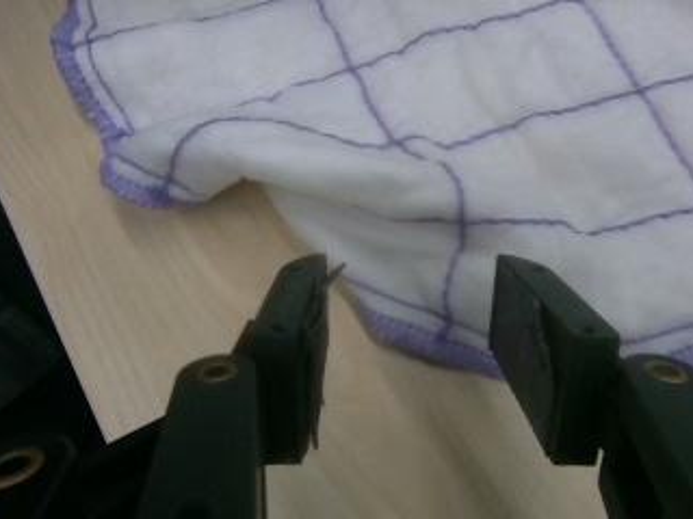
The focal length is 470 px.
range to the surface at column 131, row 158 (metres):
0.152
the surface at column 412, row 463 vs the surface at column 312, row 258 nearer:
surface at column 312, row 258
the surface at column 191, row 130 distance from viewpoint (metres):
0.145
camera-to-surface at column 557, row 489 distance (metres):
0.117
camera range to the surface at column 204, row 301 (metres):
0.146
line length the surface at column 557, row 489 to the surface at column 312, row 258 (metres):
0.086
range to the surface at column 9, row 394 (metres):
0.233
